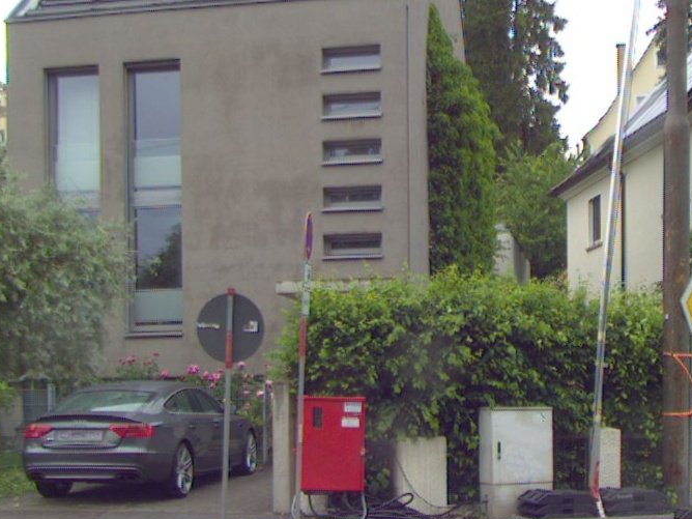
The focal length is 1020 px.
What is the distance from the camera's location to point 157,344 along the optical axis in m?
19.4

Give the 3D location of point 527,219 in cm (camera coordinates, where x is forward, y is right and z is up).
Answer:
(3998, 713, 150)

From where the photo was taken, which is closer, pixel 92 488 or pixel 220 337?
pixel 220 337

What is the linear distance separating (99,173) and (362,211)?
512 centimetres

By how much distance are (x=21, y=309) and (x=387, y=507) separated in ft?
24.0

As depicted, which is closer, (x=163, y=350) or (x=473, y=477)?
(x=473, y=477)

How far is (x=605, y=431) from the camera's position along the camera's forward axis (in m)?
12.0

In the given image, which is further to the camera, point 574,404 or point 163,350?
point 163,350

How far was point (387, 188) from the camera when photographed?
18.7 m

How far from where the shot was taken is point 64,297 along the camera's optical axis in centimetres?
1548

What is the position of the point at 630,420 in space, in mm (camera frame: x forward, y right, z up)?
(12405, 3564, -1915)

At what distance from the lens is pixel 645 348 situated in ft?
40.3

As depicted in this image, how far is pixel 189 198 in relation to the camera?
19.6m

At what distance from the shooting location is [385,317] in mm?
11369

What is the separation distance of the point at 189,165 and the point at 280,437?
9.37m

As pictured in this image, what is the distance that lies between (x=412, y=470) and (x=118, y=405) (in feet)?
11.7

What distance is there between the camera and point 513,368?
11.7 meters

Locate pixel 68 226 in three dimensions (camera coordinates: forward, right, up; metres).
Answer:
(15.74, -4.09, 0.44)

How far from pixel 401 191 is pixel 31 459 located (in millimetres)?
8888

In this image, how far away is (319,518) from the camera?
1016 cm

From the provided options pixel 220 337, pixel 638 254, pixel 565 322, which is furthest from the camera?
pixel 638 254

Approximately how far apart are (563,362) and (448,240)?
31.0 feet

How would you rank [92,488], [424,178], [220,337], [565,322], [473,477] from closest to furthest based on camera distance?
[220,337], [473,477], [565,322], [92,488], [424,178]
